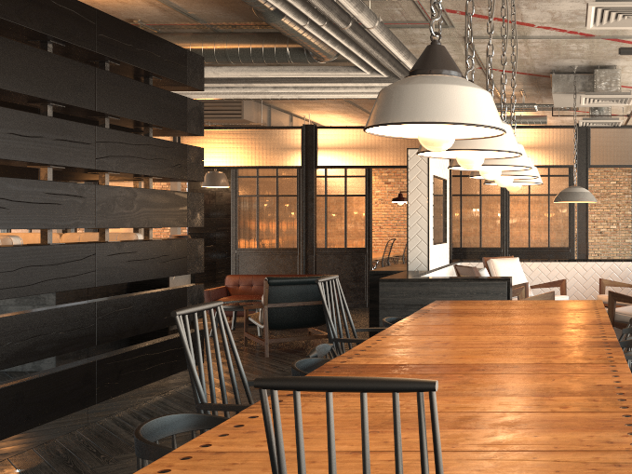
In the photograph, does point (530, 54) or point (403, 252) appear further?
point (403, 252)

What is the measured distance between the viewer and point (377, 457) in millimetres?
1821

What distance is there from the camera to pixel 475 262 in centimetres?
1030

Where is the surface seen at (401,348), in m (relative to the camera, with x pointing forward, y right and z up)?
(3.36, 0.36, -0.48)

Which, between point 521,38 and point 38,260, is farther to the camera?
point 521,38

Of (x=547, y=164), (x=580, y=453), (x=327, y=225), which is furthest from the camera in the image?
(x=327, y=225)

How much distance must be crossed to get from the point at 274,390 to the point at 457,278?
5.51 meters

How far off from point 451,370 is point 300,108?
10142 mm

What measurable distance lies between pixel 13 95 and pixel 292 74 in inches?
119

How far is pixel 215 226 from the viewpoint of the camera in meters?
18.8

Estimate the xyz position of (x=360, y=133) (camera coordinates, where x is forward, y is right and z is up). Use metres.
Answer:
(11.54, 0.64, 1.49)

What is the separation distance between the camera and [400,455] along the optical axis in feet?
4.95

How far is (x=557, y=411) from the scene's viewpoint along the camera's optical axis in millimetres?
2097

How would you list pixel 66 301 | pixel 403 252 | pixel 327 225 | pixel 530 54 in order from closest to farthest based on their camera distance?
pixel 66 301, pixel 530 54, pixel 327 225, pixel 403 252

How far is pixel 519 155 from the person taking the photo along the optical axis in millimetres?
2628

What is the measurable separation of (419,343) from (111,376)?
3095 millimetres

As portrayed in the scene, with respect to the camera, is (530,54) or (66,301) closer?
(66,301)

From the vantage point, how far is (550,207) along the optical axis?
11.7 meters

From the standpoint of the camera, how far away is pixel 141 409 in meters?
6.24

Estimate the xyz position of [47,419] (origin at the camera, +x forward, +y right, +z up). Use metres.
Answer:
(5.40, -1.50, -1.09)

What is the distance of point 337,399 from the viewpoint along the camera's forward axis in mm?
2458

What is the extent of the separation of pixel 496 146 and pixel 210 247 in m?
16.3

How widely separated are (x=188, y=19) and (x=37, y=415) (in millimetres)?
3627
